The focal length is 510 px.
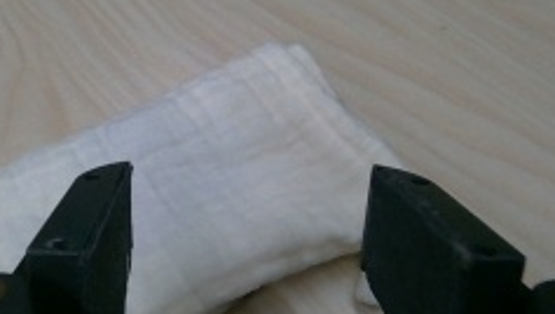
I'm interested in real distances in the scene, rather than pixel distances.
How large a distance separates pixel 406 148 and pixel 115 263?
117 mm

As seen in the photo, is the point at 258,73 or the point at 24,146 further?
the point at 258,73

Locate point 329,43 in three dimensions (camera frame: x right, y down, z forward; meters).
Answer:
(0.018, -0.042, 0.196)

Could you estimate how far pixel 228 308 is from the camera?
139mm

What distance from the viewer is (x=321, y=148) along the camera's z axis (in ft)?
0.558

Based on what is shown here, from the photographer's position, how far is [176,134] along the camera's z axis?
168 millimetres

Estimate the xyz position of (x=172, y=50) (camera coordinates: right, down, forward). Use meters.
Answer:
(-0.040, -0.040, 0.188)

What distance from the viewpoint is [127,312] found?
0.135 metres

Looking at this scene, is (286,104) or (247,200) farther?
(286,104)

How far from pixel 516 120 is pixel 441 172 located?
0.116ft

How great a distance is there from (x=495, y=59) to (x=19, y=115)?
0.171 m

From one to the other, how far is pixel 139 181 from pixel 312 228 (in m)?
0.055

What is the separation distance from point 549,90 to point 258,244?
11.7 cm

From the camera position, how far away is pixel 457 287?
7.3 centimetres

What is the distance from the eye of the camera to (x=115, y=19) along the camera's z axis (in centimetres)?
19.4

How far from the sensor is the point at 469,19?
0.684ft

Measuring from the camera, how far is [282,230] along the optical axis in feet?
0.502

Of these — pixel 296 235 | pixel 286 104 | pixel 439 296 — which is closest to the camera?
pixel 439 296

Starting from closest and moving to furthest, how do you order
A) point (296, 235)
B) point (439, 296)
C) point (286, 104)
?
point (439, 296) < point (296, 235) < point (286, 104)

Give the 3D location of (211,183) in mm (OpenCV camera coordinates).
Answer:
(-21, 8, 159)

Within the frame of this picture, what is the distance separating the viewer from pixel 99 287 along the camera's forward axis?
0.069 meters

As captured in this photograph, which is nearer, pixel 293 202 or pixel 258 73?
pixel 293 202

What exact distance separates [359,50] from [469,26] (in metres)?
0.045
